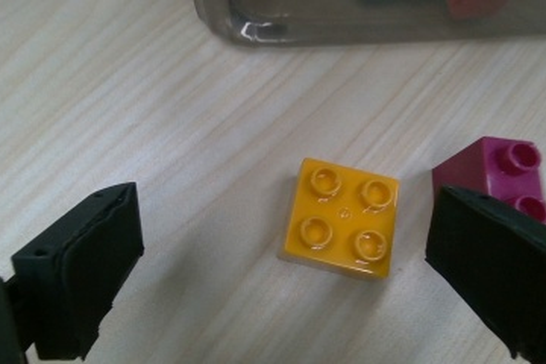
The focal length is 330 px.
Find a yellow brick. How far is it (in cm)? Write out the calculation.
Pixel: (342, 219)
Edge pixels: (291, 206), (393, 230)
Size in the image = √((393 − 291)² + (230 − 206)²) = 105 px
Physical size ≈ 3.2 cm
Distance = focal length × physical size / size in the image = 330 × 3.2 / 105 = 10.1 cm
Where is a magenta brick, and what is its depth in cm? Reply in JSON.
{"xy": [499, 167], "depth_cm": 9.6}
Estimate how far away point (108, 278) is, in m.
0.07
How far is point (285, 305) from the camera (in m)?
0.11
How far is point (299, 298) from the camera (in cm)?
11.2
